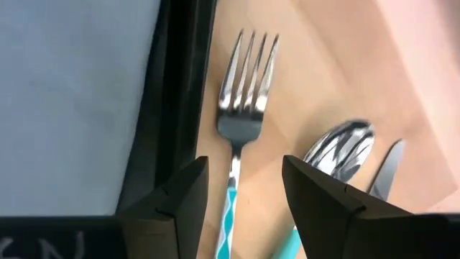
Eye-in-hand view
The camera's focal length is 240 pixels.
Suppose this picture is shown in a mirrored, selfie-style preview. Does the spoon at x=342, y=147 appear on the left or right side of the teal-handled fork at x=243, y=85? left
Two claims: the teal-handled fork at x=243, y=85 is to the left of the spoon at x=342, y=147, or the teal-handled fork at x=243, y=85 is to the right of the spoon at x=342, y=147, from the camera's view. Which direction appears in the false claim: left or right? right
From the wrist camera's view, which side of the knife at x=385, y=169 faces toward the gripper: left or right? left
